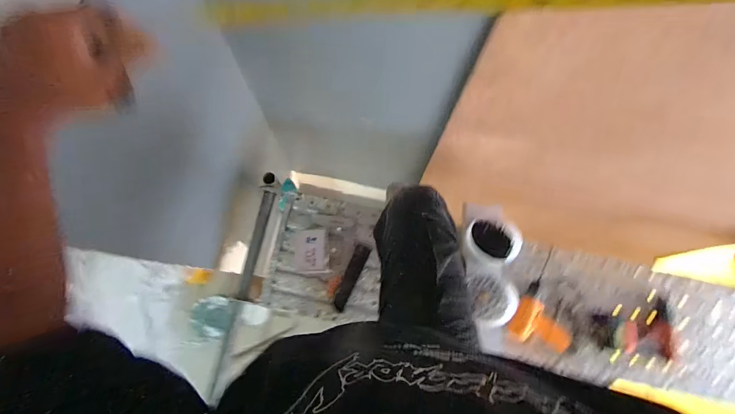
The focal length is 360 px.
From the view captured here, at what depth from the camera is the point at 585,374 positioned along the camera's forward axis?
1.092m

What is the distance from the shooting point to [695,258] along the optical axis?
4.471 ft

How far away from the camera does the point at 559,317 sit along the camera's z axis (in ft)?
3.700

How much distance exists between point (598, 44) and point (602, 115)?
219 mm

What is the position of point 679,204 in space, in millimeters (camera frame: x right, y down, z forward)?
(1020, -7, 1175)

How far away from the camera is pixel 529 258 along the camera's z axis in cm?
115.8

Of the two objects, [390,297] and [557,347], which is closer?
[390,297]

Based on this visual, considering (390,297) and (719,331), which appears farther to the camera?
(719,331)

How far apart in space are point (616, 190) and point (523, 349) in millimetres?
606

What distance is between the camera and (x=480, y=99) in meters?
0.885

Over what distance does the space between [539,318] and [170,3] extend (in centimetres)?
121.8

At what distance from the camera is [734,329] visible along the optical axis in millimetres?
1136

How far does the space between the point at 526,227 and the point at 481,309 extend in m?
0.428

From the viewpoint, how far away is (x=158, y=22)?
2.069 ft

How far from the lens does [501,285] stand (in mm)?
1078

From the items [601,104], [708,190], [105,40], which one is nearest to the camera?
[105,40]

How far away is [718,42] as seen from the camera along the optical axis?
0.617 m

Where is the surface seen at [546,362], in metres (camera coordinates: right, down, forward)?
(0.535, 0.463, 1.074)

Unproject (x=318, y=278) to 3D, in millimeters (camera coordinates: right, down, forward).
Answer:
(-155, 223, 1127)

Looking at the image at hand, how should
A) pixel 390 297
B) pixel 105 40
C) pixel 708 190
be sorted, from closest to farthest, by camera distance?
pixel 105 40, pixel 390 297, pixel 708 190

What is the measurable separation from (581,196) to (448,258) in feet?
2.797

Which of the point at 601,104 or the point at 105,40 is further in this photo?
the point at 601,104

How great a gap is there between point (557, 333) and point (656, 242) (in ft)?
1.989
